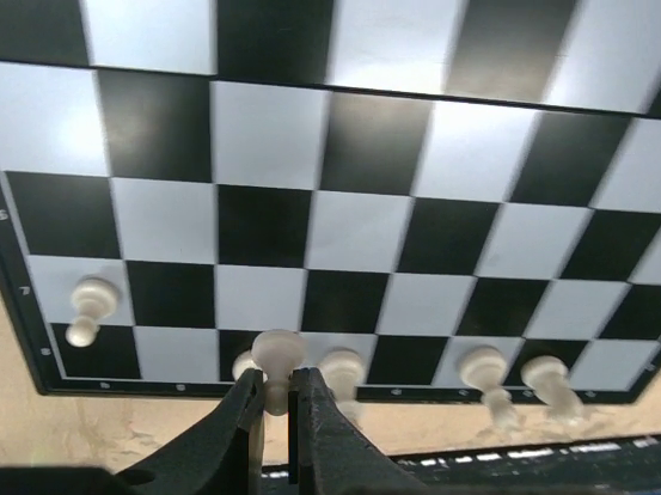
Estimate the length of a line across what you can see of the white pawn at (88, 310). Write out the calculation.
Actual size ≈ 2.5 cm
Edge pixels: (72, 344), (103, 281)
Apparent size = √((103 - 72)² + (344 - 281)²) = 70 px
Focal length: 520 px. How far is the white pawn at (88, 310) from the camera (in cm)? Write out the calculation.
Depth = focal length × actual size / apparent size = 520 × 2.5 / 70 = 18.6 cm
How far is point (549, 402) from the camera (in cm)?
21.2
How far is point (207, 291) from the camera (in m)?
0.187
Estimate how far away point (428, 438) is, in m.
0.287
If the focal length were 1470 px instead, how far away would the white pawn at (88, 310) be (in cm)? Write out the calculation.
Depth = focal length × actual size / apparent size = 1470 × 2.5 / 70 = 52.5 cm
